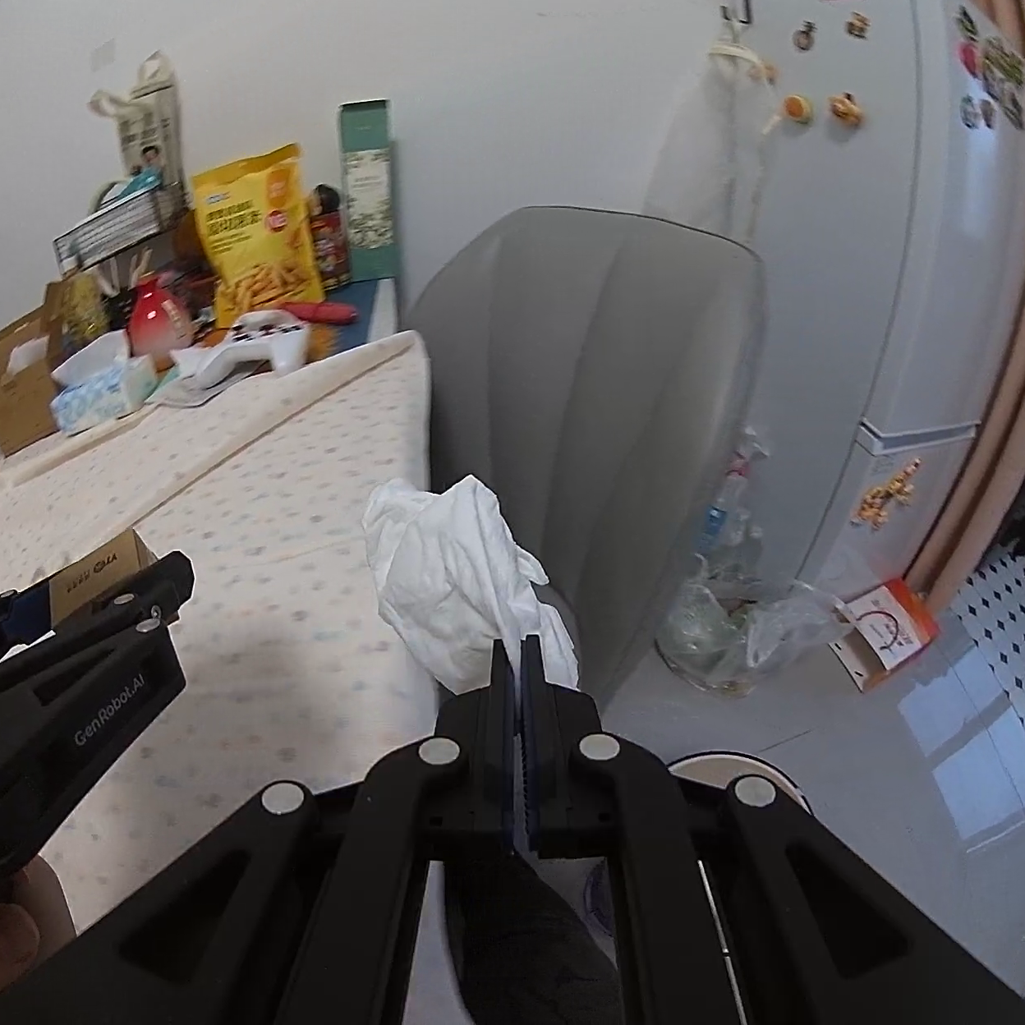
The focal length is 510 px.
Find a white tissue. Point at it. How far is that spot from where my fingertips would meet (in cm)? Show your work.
Where the fingertips would meet: at (512, 660), depth ~ 12.9 cm
White tissue: at (451, 571), depth ~ 14.0 cm
Forward = object depth - fingertip depth = 14.0 - 12.9 = 1.1 cm
Right of the fingertips ~ -1.7 cm
Down from the fingertips ~ -2.2 cm
Total distance = sqrt(forward**2 + right**2 + down**2) = sqrt(1.1**2 + (-1.7)**2 + (-2.2)**2) = 3.0 cm
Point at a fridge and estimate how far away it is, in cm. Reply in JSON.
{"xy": [894, 233], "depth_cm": 51.4}
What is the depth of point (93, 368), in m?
0.463
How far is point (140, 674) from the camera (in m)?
0.091
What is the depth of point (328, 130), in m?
0.694
